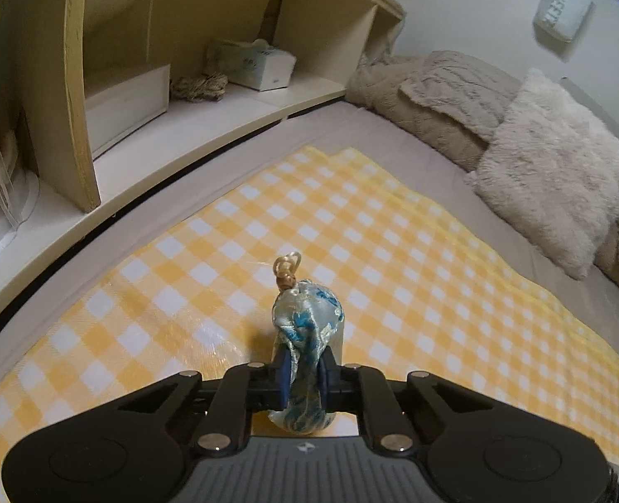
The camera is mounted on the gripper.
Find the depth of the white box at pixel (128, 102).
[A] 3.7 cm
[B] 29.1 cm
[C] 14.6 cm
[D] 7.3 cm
[B] 29.1 cm

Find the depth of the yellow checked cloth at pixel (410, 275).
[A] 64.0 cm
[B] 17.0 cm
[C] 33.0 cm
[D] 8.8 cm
[C] 33.0 cm

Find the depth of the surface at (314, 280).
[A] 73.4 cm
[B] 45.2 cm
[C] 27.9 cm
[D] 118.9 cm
[C] 27.9 cm

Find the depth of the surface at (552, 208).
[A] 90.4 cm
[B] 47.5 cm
[B] 47.5 cm

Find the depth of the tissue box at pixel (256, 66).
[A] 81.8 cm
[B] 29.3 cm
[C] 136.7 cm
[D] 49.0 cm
[D] 49.0 cm

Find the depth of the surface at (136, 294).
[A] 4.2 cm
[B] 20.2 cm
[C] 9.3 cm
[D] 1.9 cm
[B] 20.2 cm

